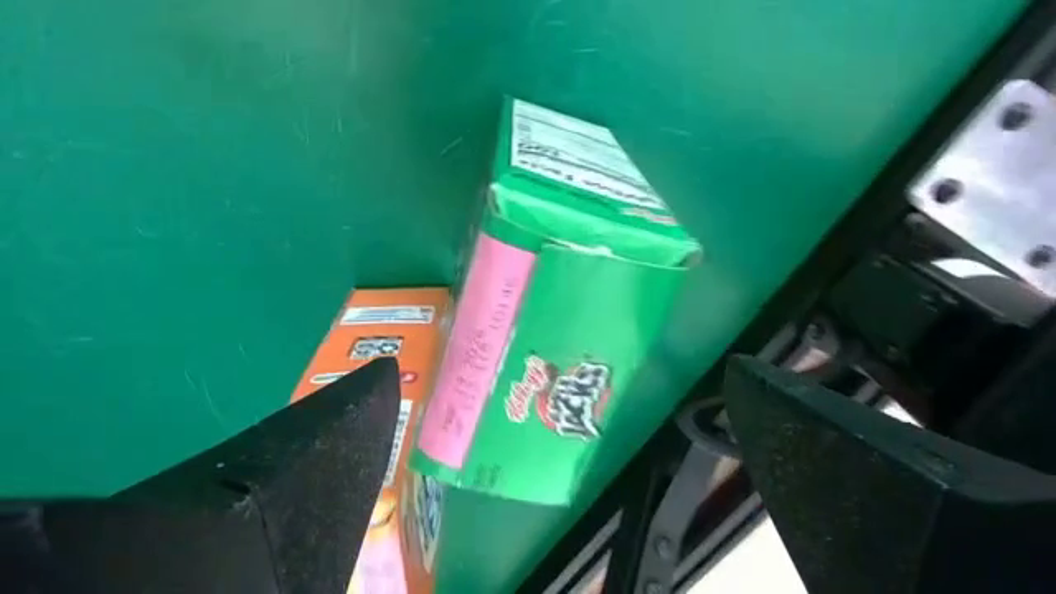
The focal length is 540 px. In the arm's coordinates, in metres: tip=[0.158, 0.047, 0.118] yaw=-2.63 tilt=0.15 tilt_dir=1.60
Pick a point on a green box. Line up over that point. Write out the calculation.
Green box: pixel (563, 398)
Spot straight below the gripper: (575, 386)
Offset right in the image ≈ -0.003 m
Offset up in the image ≈ -0.003 m
Image right, in the arm's axes = (cos(yaw), sin(yaw)) = (cos(-2.63), sin(-2.63)) = (-0.872, -0.490)
Image up, in the arm's axes = (-sin(yaw), cos(yaw)) = (0.490, -0.872)
Move = offset right × image right + offset up × image up = -0.003 × (-0.872, -0.490) + (-0.003) × (0.490, -0.872) = (0.001, 0.004) m
Target = tip + move = (0.158, 0.047) + (0.001, 0.004) = (0.159, 0.051) m
Distance to move = √(0.001² + 0.004²) = 0.004 m
Already lined up (within 0.02 m)? 0.004 < 0.02, so yes
